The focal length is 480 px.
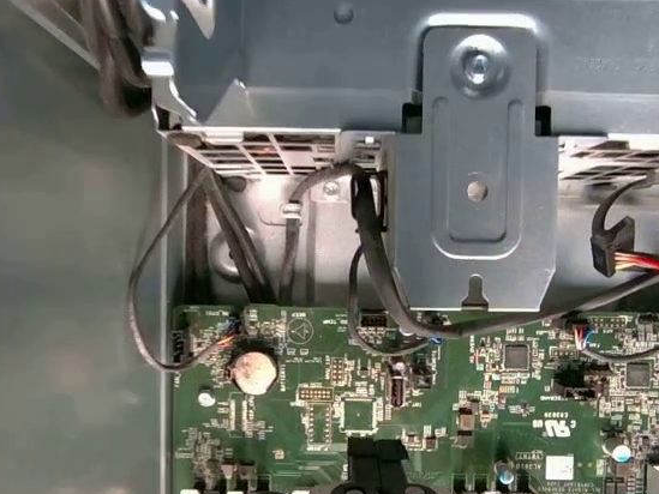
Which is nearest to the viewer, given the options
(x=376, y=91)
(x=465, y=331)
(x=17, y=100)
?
(x=17, y=100)

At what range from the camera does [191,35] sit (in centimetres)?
9.4

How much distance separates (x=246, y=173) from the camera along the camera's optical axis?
224 millimetres

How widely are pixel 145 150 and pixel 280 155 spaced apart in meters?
0.060

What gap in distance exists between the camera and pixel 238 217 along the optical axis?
0.755 feet

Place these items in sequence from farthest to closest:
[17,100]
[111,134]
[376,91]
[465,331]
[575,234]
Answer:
[575,234], [465,331], [111,134], [376,91], [17,100]

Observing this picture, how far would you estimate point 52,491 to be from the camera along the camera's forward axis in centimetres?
13.4

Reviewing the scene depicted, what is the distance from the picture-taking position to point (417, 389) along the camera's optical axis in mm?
220

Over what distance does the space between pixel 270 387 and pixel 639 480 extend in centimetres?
18.1

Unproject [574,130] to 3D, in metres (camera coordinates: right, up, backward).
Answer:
(0.073, 0.035, -0.142)

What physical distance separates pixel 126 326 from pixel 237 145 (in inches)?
3.24

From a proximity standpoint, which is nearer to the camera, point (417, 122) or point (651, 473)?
point (417, 122)

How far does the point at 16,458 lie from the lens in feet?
0.390

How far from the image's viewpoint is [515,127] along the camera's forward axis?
0.459 ft

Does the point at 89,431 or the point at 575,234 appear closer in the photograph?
the point at 89,431

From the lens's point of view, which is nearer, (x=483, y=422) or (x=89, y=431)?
(x=89, y=431)

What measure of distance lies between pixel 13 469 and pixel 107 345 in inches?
2.12

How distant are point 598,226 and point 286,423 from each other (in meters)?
0.164

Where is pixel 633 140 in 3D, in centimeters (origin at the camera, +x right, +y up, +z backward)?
(9.3, 3.2, -14.4)

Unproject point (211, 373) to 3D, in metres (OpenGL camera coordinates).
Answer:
(-0.056, -0.060, -0.223)

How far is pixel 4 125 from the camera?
0.117m

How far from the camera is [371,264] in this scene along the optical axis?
149 millimetres

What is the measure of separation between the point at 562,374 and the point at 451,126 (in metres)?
0.144
